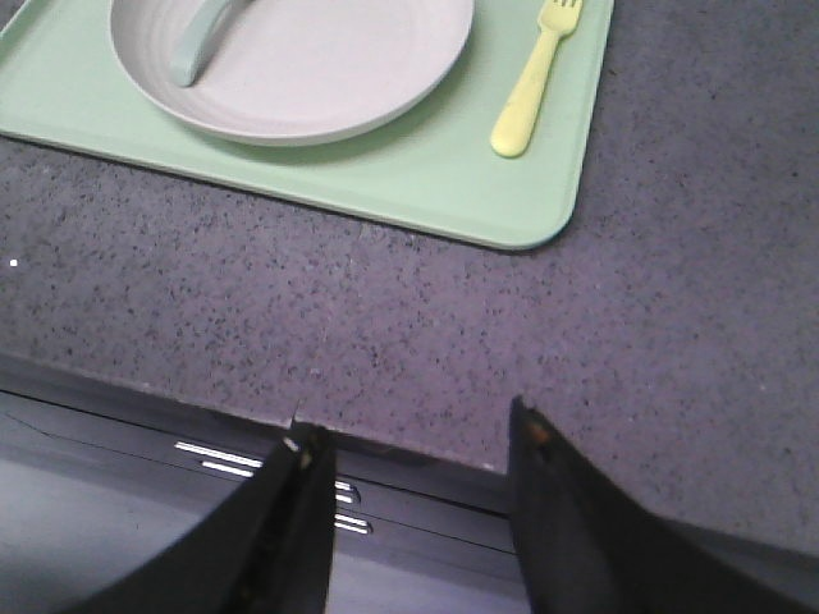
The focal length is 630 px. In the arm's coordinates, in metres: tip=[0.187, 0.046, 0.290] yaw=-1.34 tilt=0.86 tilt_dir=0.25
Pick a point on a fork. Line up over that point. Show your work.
Fork: at (509, 122)
Spot straight below the gripper: (430, 564)
Error right in the picture ≈ 0.056 m
Error up in the picture ≈ 0.242 m
Picture right, in the arm's axes = (cos(yaw), sin(yaw)) = (cos(-1.34), sin(-1.34)) = (0.229, -0.973)
Picture up, in the arm's axes = (-sin(yaw), cos(yaw)) = (0.973, 0.229)
Move = error right × picture right + error up × picture up = 0.056 × (0.229, -0.973) + 0.242 × (0.973, 0.229) = (0.248, 0.001) m
New position = tip + move = (0.187, 0.046) + (0.248, 0.001) = (0.435, 0.047) m
Distance to move = √(0.248² + 0.001²) = 0.248 m
Lined up already (within 0.02 m)? 0.248 ≥ 0.02, so no
